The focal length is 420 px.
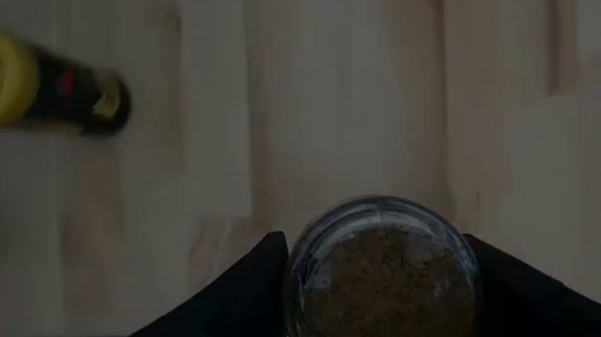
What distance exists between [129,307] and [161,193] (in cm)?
8.6

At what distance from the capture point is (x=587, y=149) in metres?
0.28

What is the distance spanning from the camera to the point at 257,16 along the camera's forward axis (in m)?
0.31

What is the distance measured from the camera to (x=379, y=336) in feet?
0.24

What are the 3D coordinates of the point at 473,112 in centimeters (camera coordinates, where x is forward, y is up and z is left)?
(29.0, 4.0, -12.2)

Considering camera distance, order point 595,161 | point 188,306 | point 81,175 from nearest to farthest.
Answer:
point 188,306 < point 595,161 < point 81,175

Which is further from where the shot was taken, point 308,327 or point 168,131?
point 168,131

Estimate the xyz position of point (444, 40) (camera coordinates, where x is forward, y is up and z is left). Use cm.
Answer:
(29.2, 9.0, -10.2)

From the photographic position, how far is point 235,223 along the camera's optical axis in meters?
0.31

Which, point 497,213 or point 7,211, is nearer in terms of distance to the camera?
point 497,213

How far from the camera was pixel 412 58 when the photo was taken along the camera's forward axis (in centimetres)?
29.5

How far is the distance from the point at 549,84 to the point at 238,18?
0.740 feet

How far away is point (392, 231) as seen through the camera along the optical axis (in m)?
0.08

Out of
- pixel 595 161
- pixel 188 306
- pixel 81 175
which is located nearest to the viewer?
pixel 188 306

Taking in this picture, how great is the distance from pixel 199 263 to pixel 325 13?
0.20 m

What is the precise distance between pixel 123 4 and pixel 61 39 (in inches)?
2.04

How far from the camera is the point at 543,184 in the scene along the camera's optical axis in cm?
28.4

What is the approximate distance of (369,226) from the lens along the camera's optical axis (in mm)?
76

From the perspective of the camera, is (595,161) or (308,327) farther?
(595,161)

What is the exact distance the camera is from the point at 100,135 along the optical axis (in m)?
0.32

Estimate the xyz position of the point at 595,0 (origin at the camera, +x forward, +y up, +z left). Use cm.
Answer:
(28.1, 11.9, -20.8)

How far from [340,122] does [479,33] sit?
11.7 cm

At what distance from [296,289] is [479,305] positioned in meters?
0.04
